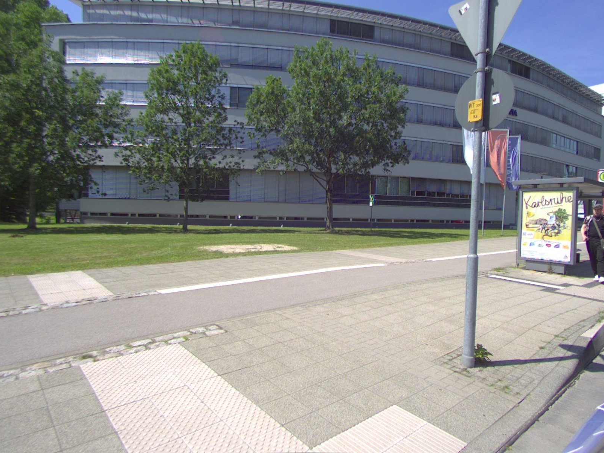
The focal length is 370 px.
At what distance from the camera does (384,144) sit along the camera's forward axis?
2032 cm

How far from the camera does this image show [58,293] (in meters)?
5.88

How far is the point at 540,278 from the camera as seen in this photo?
28.3ft

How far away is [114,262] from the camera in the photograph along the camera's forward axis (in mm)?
8717

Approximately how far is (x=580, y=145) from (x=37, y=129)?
2298 inches

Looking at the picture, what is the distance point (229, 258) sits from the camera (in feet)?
32.8

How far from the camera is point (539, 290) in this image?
7.10 meters

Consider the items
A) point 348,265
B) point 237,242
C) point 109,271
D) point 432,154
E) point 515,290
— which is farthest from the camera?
point 432,154

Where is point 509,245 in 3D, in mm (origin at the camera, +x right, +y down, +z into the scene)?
(9234, 818, 16517)

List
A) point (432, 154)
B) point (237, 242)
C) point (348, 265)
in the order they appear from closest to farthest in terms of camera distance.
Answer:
point (348, 265)
point (237, 242)
point (432, 154)

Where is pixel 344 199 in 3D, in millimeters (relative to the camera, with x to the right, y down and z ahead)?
(3826, -2351, 33454)

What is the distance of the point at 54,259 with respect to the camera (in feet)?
29.3

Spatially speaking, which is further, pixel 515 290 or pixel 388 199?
pixel 388 199

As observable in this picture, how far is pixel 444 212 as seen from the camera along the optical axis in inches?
1432

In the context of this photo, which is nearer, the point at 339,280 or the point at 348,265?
the point at 339,280

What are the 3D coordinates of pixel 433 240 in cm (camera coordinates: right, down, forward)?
(625, 65, 1774)

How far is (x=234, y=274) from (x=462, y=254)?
8.64m

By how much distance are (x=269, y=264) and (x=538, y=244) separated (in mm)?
7039

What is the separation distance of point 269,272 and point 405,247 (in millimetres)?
7817

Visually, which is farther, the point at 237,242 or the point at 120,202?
the point at 120,202

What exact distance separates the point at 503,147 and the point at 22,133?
97.8ft

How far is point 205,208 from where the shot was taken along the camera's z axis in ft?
104

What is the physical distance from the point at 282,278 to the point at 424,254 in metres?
6.73
